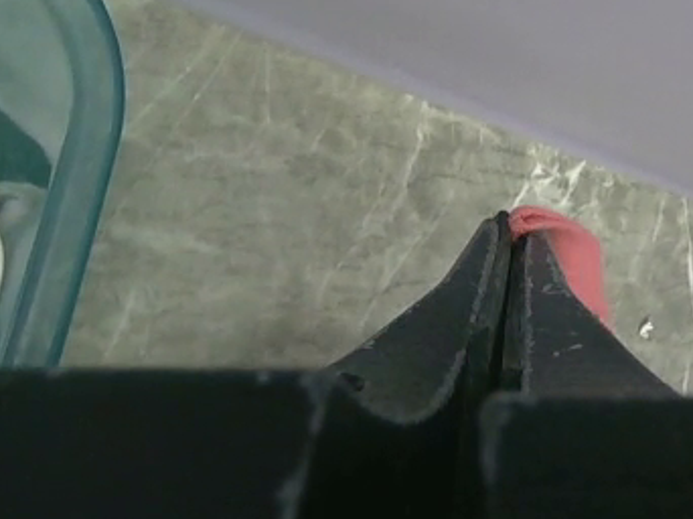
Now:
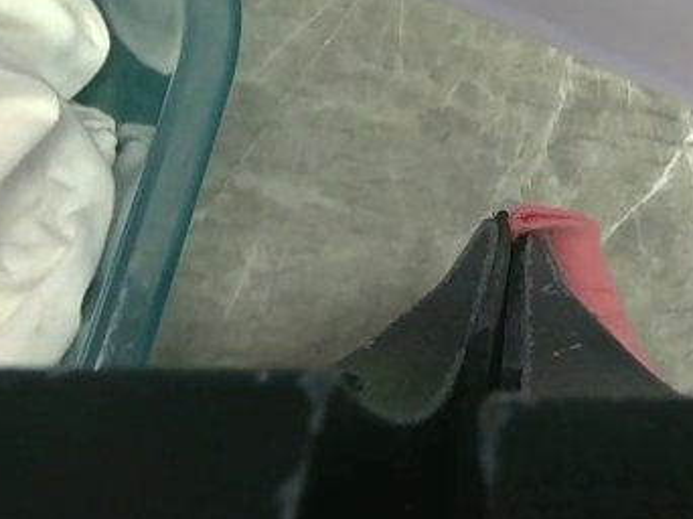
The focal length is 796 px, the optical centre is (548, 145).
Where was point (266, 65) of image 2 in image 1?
[138, 121]
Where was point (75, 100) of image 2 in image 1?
out of view
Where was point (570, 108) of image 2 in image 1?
[427, 149]
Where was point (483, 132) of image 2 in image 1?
[347, 175]
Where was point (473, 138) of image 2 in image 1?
[338, 181]
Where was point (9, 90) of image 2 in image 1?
out of view
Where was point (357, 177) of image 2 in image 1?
[230, 222]
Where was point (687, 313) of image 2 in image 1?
hidden
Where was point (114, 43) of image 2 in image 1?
out of view
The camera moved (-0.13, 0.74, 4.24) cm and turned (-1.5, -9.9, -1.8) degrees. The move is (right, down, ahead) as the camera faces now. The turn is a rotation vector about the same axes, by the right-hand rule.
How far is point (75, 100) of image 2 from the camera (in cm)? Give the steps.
In image 1: out of view, so can't triangulate
Estimated depth ≈ 26.2 cm
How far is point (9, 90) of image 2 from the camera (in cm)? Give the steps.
In image 1: out of view, so can't triangulate
Estimated depth ≈ 20.7 cm
